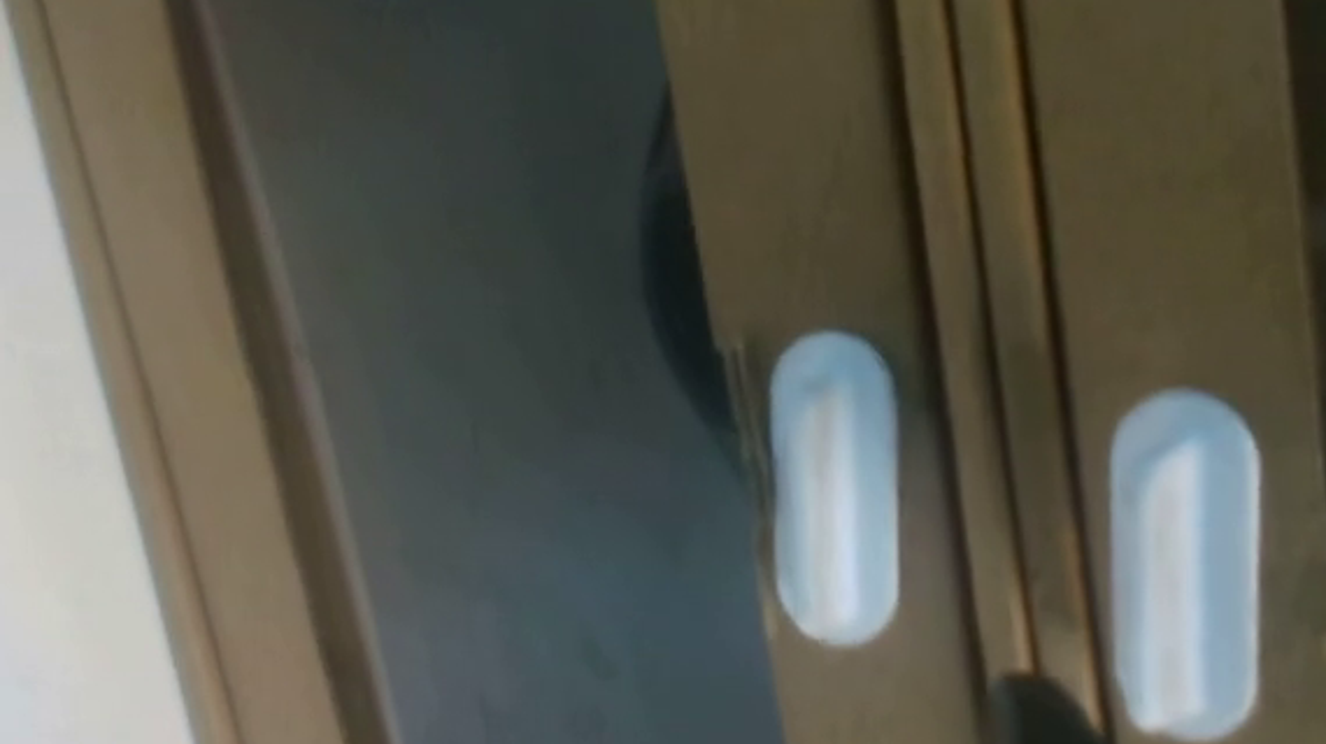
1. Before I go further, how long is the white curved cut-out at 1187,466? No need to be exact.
4 centimetres
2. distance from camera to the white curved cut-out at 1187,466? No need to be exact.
15 centimetres
